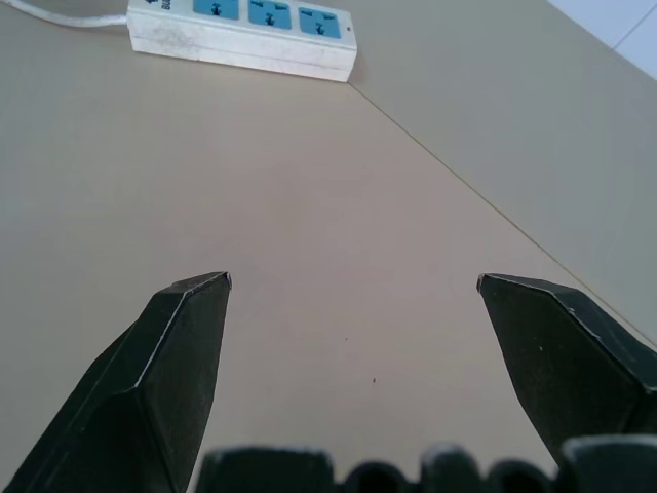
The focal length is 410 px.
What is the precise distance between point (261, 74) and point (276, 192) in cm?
12.8

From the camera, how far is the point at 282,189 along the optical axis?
0.288 metres

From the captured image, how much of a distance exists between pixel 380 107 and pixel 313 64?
7.2cm

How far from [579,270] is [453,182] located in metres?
0.126

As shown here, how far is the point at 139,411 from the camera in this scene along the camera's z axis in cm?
5.8

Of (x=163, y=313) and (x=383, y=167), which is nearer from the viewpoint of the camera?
(x=163, y=313)

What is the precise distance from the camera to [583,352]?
0.065 m

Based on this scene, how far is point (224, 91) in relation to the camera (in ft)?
1.070

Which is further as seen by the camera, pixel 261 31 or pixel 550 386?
pixel 261 31

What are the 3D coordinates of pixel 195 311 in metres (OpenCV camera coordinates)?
(-0.025, 0.013, 0.078)

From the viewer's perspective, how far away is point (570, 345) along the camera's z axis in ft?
0.224

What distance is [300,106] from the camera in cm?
34.5

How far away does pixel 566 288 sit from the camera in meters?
0.076

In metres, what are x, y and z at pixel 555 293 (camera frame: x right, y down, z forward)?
(0.043, 0.009, 0.074)

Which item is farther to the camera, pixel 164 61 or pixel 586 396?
pixel 164 61

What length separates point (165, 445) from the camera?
0.208 ft

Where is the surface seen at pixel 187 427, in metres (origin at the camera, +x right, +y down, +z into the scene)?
(-0.024, 0.032, 0.071)

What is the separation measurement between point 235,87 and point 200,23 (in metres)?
0.052

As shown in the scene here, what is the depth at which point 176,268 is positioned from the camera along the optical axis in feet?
0.767

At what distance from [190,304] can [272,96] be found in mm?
299
